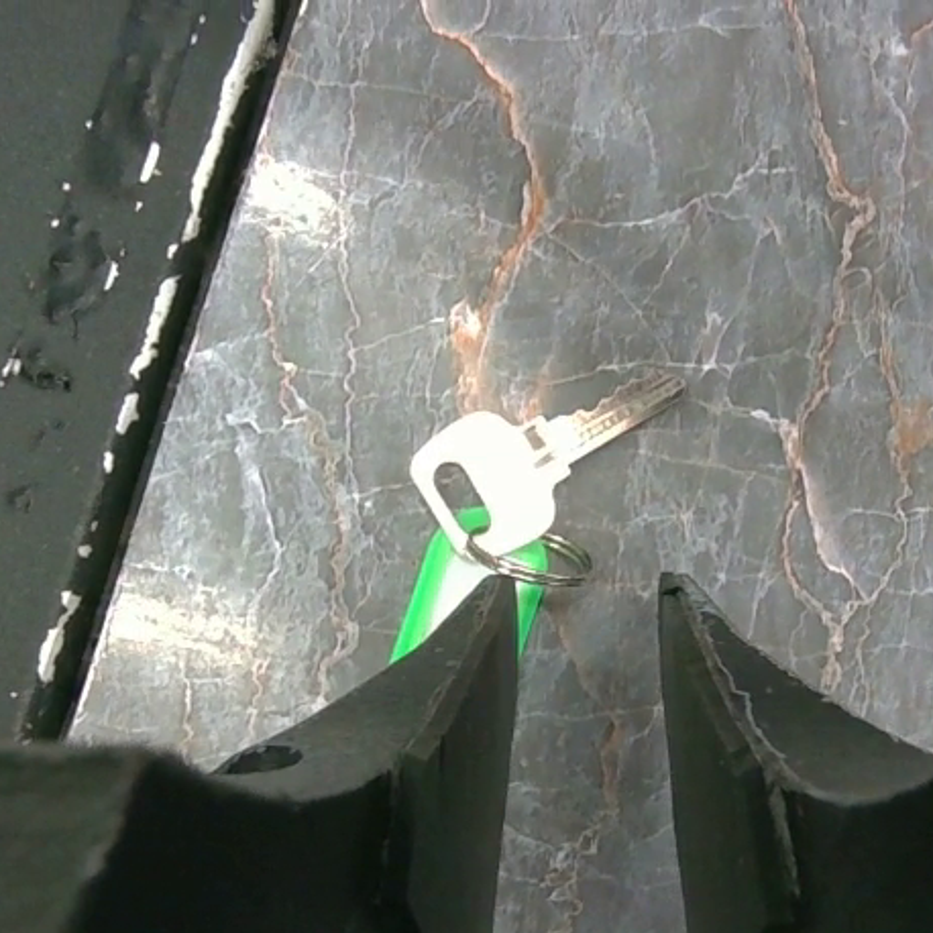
What's the distance from the claw tips to the key at x=514, y=459 (cm)? Tell me briefly.
=> The key at x=514, y=459 sits 2.9 centimeters from the gripper's fingertips.
